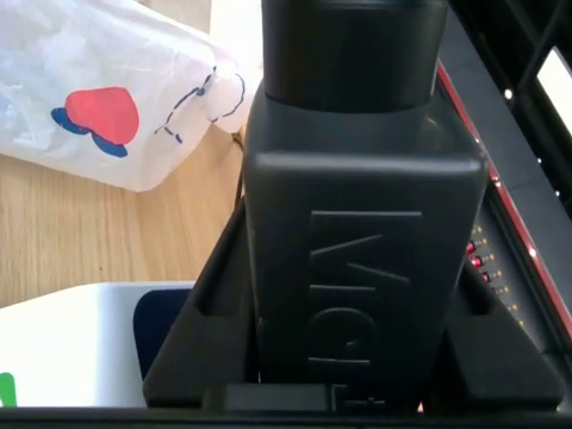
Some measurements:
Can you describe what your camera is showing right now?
A black object with raised lettering fills the middle of the view, with a printed white plastic bag and a white object on a light wooden surface to the left, and dark equipment with a red strip to the right.

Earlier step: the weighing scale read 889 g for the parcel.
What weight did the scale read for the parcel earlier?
The scale read 889 g for the parcel.

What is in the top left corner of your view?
It is a white plastic bag with a red and blue design printed on it.

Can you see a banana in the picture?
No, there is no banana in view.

From the camera, how far is the surface at [73, 349], in inches?
About 3.6 inches

is the point seen at [358, 238] nearer to camera compared to the surface at [111, 216]
Yep

